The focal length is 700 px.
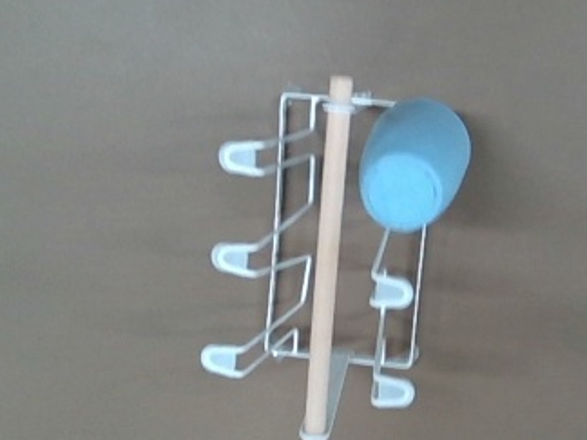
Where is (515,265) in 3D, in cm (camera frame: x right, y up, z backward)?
(19.2, -3.9, -59.0)

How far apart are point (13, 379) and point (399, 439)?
36.8cm

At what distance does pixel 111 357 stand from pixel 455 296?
12.68 inches

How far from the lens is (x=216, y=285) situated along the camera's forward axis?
2.100ft

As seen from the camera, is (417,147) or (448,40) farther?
(448,40)

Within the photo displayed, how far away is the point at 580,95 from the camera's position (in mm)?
557

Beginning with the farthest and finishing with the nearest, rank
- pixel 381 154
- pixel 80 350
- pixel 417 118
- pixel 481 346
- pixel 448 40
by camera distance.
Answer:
1. pixel 80 350
2. pixel 481 346
3. pixel 448 40
4. pixel 417 118
5. pixel 381 154

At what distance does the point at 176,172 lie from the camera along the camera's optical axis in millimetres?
629

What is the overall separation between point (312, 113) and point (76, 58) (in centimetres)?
20.9

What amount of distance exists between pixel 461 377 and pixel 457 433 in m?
0.06

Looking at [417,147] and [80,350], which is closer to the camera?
[417,147]

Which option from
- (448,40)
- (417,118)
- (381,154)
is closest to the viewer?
(381,154)

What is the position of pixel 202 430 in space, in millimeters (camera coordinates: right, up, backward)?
(-84, -197, -667)

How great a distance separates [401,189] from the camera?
43.4 centimetres

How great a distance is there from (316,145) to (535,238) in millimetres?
203

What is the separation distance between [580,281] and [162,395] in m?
0.39

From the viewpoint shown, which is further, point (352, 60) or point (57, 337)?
point (57, 337)

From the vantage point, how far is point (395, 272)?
606 mm

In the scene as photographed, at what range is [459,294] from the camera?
1.977ft

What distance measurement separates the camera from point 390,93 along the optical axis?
1.919ft

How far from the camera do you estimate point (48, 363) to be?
681mm

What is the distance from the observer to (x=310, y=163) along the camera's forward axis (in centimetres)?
60.3

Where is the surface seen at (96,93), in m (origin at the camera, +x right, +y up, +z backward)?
(-0.167, 0.109, -0.629)
